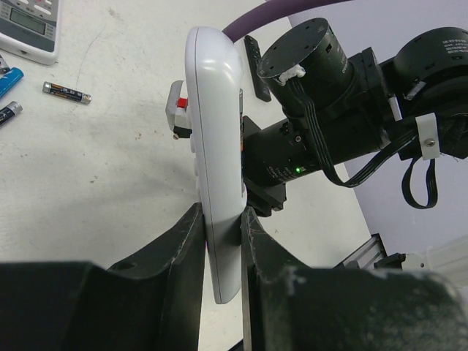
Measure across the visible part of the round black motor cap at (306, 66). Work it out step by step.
Real span: about 5.9 cm
Opposite edges: (283, 35), (332, 102)
Span in the image = sqrt((332 - 283)^2 + (102 - 35)^2) = 83 px
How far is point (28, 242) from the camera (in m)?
0.227
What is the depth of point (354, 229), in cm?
70.0
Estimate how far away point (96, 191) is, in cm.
27.9
